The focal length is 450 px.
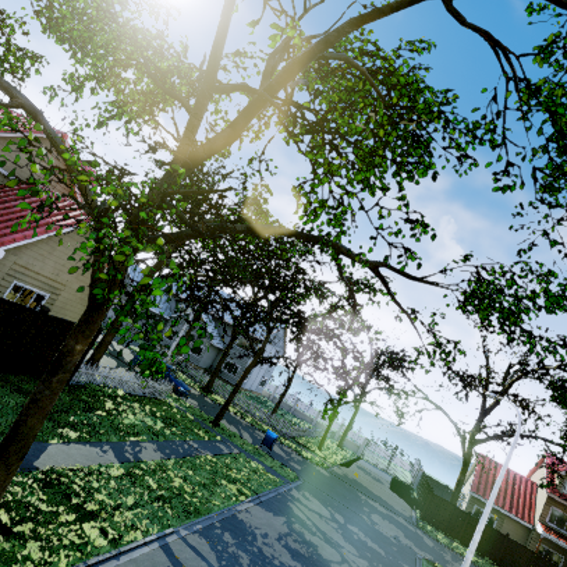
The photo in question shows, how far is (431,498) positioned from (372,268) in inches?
1258

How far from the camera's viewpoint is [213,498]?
50.1 feet

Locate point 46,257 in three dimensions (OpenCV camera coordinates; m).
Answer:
(-10.15, -1.18, 19.59)

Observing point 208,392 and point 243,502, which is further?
point 208,392

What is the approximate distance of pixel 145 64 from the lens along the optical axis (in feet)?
29.5

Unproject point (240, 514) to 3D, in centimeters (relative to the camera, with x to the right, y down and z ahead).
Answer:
(-141, 772, 1529)

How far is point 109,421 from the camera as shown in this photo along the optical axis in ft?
53.9

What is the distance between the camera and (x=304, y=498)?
2184 cm

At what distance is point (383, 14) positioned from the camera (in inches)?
259

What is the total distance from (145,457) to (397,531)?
17.4 meters

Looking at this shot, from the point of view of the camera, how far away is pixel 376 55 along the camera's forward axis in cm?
890

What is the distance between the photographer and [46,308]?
15591 mm

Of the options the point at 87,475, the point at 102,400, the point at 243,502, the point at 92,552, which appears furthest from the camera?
the point at 102,400

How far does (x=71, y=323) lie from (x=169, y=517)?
8.28 m

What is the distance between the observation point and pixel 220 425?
27.4 meters

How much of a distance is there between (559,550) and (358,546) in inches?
1054

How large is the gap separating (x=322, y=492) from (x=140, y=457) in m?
13.6

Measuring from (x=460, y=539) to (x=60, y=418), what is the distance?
102 ft

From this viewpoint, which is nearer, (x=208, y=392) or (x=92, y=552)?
(x=92, y=552)

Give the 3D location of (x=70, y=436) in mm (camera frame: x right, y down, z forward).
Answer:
(-6122, 4396, 13297)

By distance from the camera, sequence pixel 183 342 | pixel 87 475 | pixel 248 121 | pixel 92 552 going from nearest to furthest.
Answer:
1. pixel 183 342
2. pixel 248 121
3. pixel 92 552
4. pixel 87 475

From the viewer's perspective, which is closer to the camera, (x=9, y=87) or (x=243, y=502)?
(x=9, y=87)

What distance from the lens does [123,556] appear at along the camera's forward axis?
952cm
